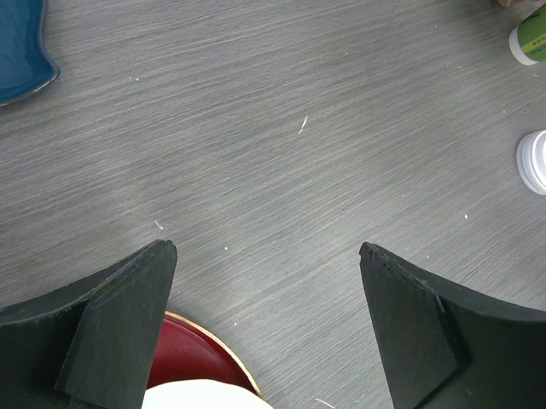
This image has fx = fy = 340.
Q: How far do the arm's fingertips sit from the red plate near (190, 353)?
A: 19.7 centimetres.
Q: How far off is the blue dish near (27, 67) from the hand's fingertips?
A: 28.1 centimetres.
